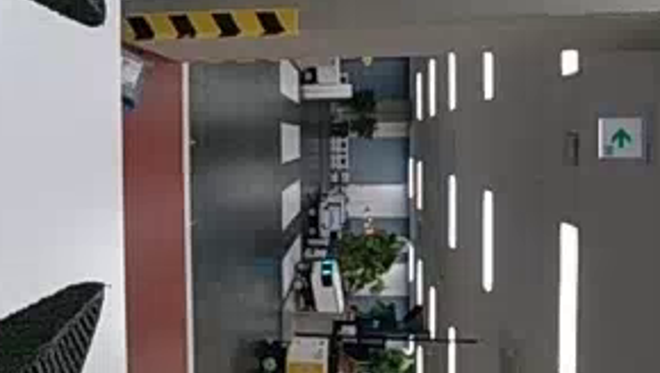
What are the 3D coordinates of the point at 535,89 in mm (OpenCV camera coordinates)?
(1917, -907, 4647)

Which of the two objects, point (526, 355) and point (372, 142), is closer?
point (526, 355)

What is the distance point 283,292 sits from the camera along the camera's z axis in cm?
676.9

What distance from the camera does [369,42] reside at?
2315mm

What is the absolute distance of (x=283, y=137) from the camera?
22.299 ft

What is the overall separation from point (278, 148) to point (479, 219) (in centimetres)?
290.6

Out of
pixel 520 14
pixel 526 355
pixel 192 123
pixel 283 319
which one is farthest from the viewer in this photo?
pixel 283 319

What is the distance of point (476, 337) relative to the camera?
7.085m

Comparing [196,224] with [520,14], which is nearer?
[520,14]

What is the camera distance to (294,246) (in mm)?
7893

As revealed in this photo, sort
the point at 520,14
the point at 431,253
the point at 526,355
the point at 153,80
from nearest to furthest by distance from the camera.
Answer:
1. the point at 520,14
2. the point at 153,80
3. the point at 526,355
4. the point at 431,253

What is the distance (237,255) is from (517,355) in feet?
10.210

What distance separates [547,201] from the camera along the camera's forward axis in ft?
14.549

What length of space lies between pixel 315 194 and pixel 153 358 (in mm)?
7763

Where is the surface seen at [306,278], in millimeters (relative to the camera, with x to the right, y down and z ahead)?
(-382, 1423, 7764)

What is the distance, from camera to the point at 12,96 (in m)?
0.341

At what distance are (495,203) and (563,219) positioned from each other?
202.5 cm

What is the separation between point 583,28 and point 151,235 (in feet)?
7.756

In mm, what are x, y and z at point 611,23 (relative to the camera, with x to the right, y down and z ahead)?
(1169, -679, 2062)

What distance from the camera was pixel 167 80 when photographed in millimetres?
2780

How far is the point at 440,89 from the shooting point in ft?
30.274

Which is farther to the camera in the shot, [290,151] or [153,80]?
[290,151]

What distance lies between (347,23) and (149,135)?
1.287 m
